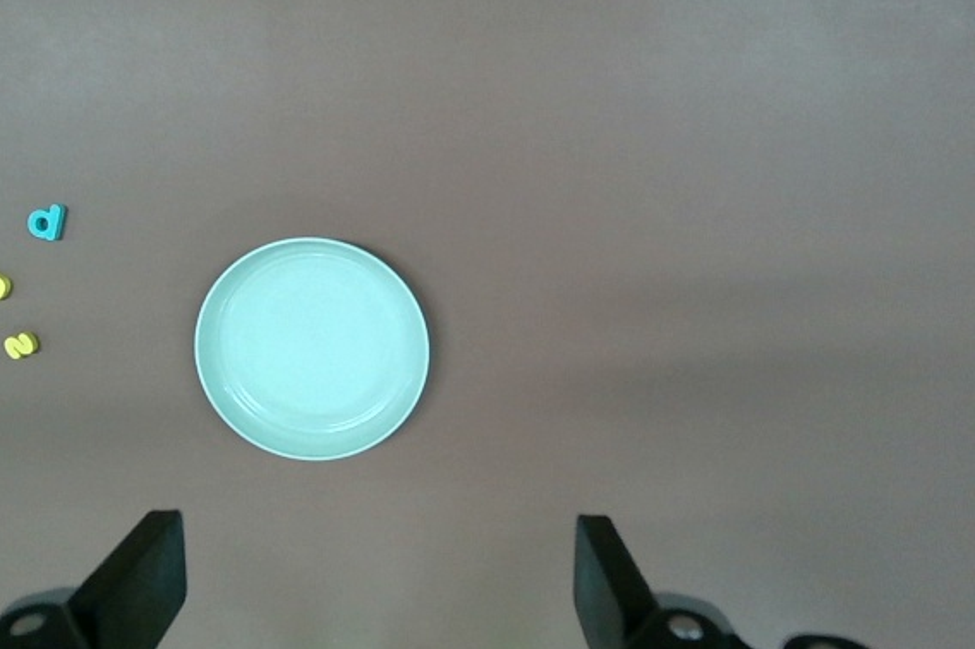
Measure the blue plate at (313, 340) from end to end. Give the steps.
Actual size: about 19.8 cm
Endpoints: (196, 348), (428, 348)
Size in pixels = 428 - 196 = 232 px
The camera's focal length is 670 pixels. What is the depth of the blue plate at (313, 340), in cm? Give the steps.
Depth = focal length * actual size / size in pixels = 670 * 19.8 / 232 = 57.2 cm
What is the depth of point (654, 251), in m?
0.571
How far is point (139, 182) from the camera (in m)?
0.559
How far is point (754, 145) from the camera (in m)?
0.553
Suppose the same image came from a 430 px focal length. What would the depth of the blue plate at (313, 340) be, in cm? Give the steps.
Depth = focal length * actual size / size in pixels = 430 * 19.8 / 232 = 36.7 cm
